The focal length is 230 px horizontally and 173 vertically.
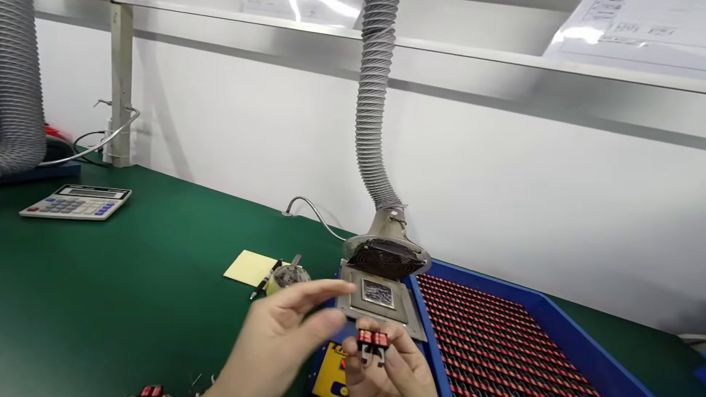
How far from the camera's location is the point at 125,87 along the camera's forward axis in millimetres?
608

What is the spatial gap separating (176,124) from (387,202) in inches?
34.97

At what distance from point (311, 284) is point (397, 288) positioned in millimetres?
345

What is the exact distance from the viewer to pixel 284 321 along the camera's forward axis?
19.5 centimetres

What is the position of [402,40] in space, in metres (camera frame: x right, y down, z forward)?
(0.122, -0.514, 0.545)

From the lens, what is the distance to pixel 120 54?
54.1cm

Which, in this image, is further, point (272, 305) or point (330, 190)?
point (330, 190)

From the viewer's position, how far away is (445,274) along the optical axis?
29.15 inches

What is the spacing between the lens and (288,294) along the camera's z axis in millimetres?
191

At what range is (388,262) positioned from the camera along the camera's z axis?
1.655 ft

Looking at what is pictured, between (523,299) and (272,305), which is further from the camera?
(523,299)

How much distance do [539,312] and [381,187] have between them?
588 millimetres

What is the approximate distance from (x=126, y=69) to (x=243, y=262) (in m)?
0.912

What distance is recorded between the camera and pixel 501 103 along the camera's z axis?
64.1 centimetres

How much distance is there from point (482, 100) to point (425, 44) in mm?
240

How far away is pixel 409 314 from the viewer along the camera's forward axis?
0.441 metres

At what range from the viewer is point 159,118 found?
75.5cm

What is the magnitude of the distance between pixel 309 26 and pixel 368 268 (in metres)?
0.813

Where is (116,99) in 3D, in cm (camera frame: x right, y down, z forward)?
(-83.1, -46.1, 62.1)

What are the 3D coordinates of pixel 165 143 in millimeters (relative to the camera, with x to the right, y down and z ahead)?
(-791, -310, 812)
